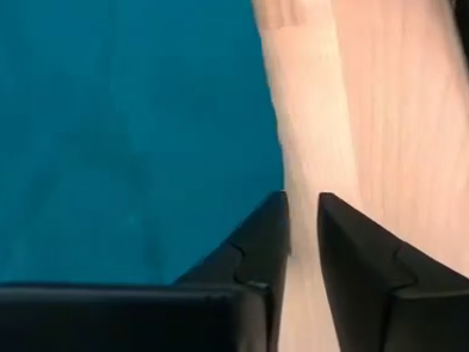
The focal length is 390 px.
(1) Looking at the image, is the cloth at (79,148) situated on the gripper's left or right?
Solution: Left
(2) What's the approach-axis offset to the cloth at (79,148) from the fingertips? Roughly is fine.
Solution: ~5 cm
